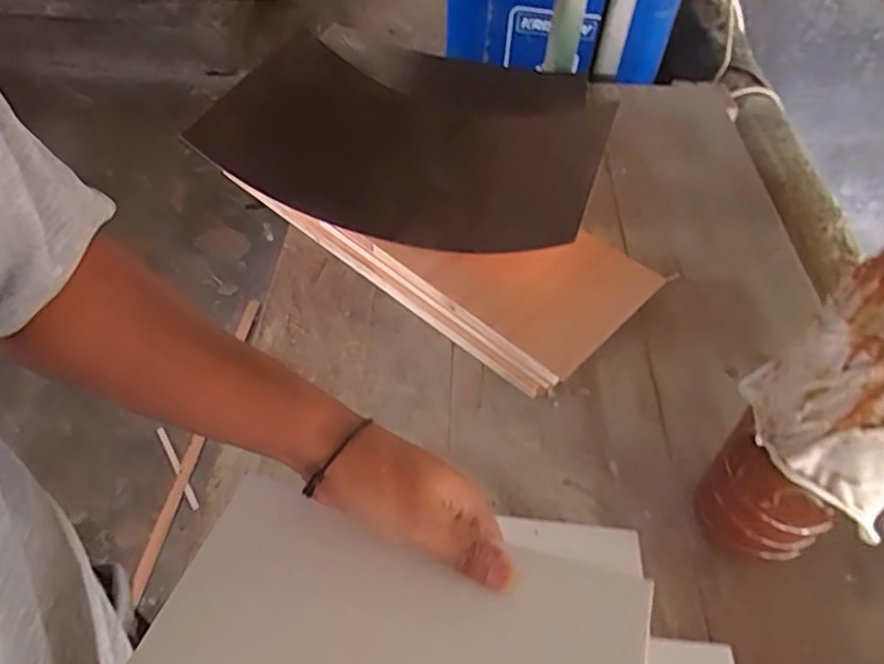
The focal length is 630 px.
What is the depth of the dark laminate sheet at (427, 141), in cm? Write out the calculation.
Opposite edges: (184, 129), (590, 196)
True size: about 44.3 cm
Size in the image = sqrt((590 - 184)^2 + (196 - 129)^2) = 411 px
Distance from the camera = focal length * true size / size in the image = 630 * 44.3 / 411 = 67.9 cm
